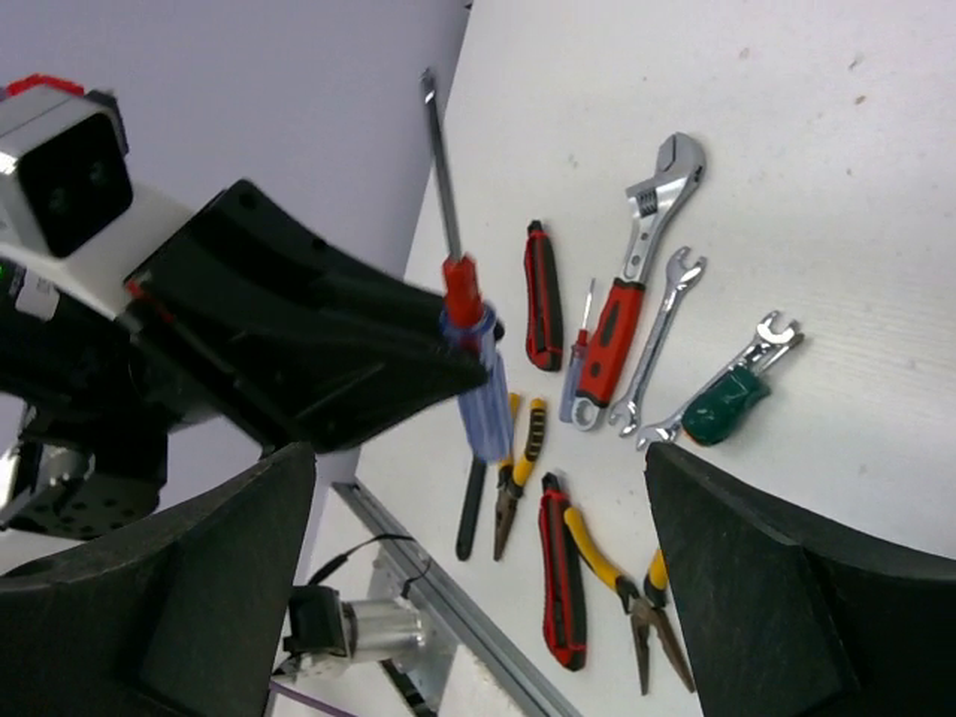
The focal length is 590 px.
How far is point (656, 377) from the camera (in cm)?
46.3
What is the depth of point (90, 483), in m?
0.278
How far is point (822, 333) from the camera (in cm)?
36.5
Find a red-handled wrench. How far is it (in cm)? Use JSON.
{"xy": [655, 200], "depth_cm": 47.3}
